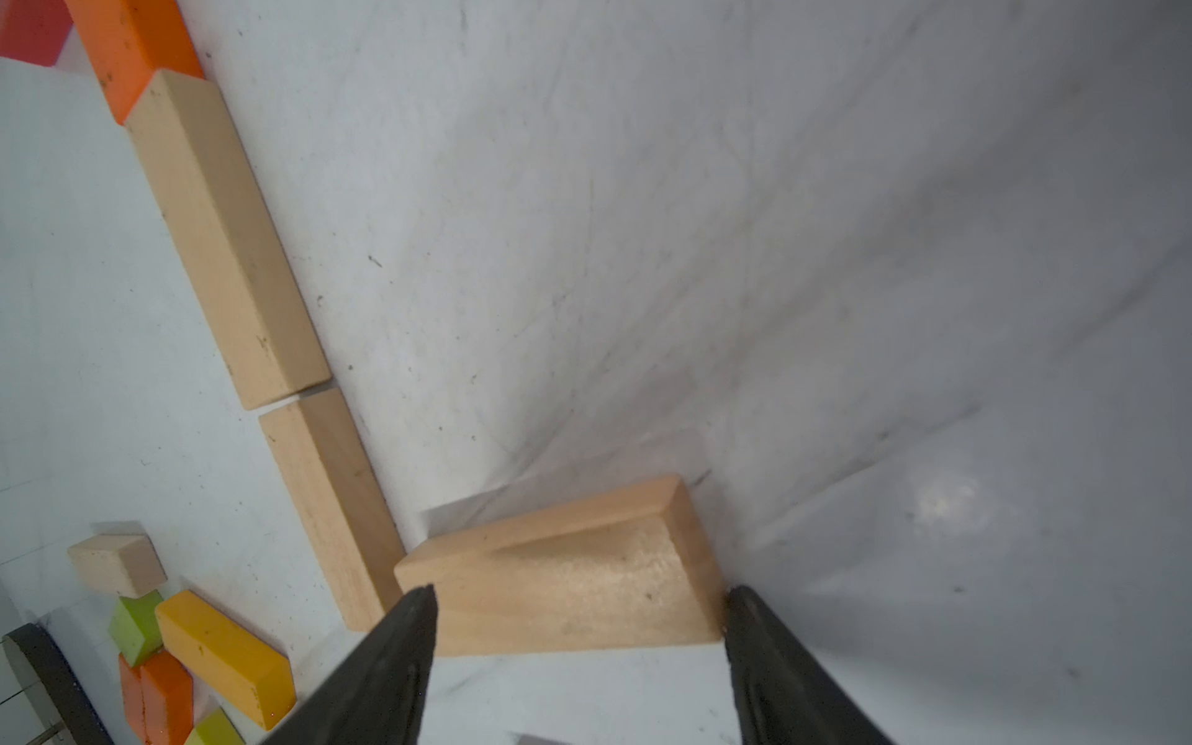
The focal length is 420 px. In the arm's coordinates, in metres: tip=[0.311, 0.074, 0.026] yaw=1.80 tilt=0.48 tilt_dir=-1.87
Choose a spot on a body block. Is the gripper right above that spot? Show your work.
Body block: pixel (567, 575)
Spot straight below the gripper: (585, 607)
Error right in the image ≈ -0.004 m
Error up in the image ≈ 0.007 m
Image right, in the arm's axes = (cos(yaw), sin(yaw)) = (cos(1.80), sin(1.80)) = (-0.227, 0.974)
Image up, in the arm's axes = (-sin(yaw), cos(yaw)) = (-0.974, -0.227)
Move = error right * image right + error up * image up = -0.004 * (-0.227, 0.974) + 0.007 * (-0.974, -0.227) = (-0.006, -0.005) m
Goal = tip + move = (0.311, 0.074) + (-0.006, -0.005) = (0.305, 0.069) m
Distance to move = sqrt((-0.006)^2 + (-0.005)^2) = 0.008 m
Lined up (within 0.02 m)? 0.008 < 0.02, so yes
